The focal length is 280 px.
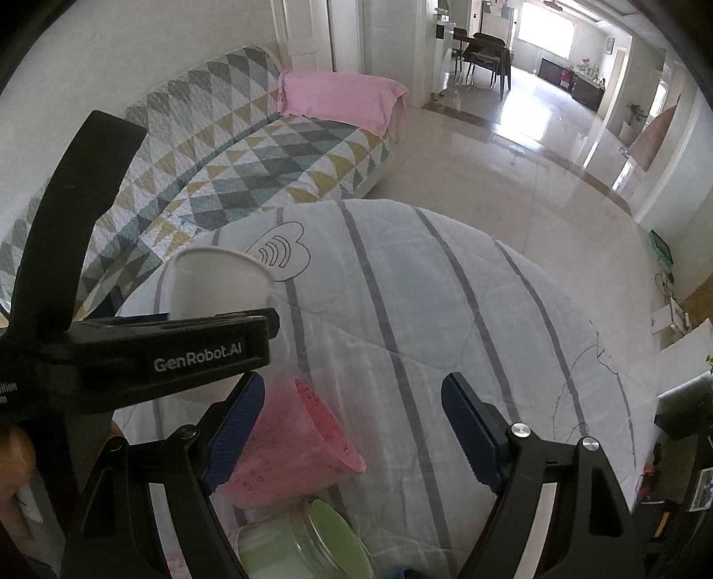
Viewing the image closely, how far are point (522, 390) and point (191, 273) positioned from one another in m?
0.23

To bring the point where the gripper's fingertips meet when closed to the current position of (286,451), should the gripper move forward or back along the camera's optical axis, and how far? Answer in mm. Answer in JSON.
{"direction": "back", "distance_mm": 22}

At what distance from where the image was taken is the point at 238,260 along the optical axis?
0.15 meters

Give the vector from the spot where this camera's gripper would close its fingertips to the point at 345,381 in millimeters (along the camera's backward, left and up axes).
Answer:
(-45, 5, -13)

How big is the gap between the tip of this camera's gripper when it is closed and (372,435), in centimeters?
5.4

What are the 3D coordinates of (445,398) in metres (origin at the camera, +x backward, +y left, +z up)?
(-0.108, -0.040, -0.039)

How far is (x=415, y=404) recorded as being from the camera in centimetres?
16.5

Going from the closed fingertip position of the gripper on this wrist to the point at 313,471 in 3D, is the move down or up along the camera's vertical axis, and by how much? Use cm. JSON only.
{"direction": "down", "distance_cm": 3.7}

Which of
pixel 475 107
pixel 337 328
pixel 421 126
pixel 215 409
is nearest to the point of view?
pixel 215 409

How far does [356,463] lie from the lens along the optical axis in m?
0.12

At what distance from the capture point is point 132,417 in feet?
0.52

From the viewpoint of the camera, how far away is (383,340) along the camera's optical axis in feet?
0.61

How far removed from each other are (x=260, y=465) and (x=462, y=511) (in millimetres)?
128

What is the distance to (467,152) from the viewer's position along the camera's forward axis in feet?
5.14

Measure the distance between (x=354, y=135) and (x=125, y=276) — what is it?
38.61 inches

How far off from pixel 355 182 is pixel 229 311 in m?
0.96

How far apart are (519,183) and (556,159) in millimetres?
875

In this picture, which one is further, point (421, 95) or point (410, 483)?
point (421, 95)

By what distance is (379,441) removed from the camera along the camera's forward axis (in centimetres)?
15.6

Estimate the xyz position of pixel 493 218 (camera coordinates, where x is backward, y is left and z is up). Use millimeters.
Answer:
(-1253, -739, 462)

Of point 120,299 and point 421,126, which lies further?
point 421,126

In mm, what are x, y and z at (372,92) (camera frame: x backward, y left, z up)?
(-850, -83, 852)

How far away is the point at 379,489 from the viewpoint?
0.14m

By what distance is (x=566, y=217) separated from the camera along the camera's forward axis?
4.220 ft

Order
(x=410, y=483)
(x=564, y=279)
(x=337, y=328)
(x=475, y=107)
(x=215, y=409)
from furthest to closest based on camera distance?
1. (x=475, y=107)
2. (x=564, y=279)
3. (x=337, y=328)
4. (x=410, y=483)
5. (x=215, y=409)

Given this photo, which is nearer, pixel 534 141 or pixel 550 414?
pixel 550 414

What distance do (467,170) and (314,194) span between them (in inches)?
45.67
